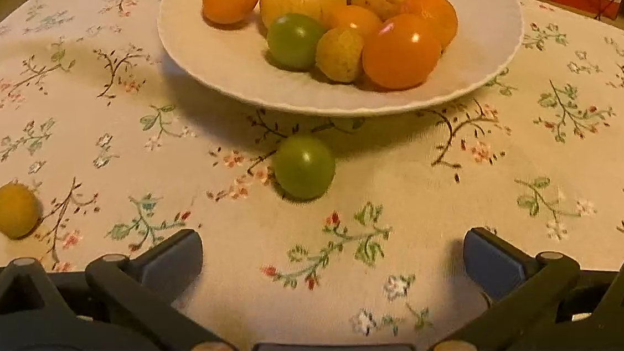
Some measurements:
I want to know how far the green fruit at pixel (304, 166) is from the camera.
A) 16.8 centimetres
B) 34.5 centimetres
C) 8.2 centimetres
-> A
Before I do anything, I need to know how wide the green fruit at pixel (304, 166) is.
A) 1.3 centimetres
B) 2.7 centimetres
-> B
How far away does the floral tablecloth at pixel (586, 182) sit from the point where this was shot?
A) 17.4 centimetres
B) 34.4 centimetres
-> A
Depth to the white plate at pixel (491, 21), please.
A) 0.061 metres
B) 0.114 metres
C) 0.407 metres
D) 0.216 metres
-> D
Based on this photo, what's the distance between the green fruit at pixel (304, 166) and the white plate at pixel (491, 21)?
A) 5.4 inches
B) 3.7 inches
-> A
